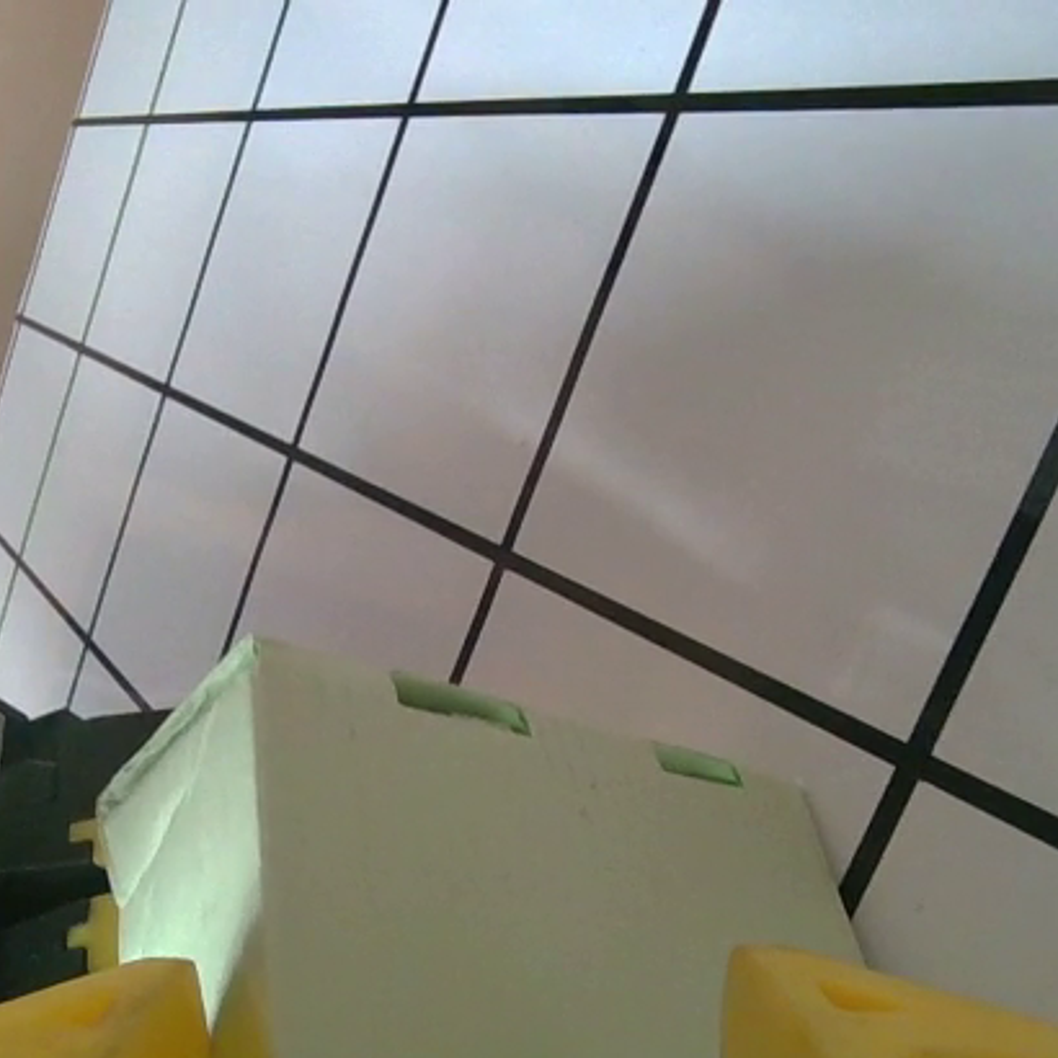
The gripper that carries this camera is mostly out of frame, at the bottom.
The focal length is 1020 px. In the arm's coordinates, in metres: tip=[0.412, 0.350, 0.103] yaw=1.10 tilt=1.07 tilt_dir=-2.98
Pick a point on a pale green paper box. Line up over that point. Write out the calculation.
Pale green paper box: at (491, 1005)
Spot straight below the gripper: (491, 1004)
Offset right in the image ≈ -0.004 m
Offset up in the image ≈ 0.000 m
Image right, in the arm's axes = (cos(yaw), sin(yaw)) = (cos(1.10), sin(1.10)) = (0.454, 0.891)
Image up, in the arm's axes = (-sin(yaw), cos(yaw)) = (-0.891, 0.454)
Move = offset right × image right + offset up × image up = -0.004 × (0.454, 0.891) + 0.000 × (-0.891, 0.454) = (-0.002, -0.004) m
Target = tip + move = (0.412, 0.350) + (-0.002, -0.004) = (0.410, 0.346) m
Length of the move = √((-0.002)² + (-0.004)²) = 0.004 m
Lined up before moving (within 0.02 m)? 0.004 < 0.02, so yes
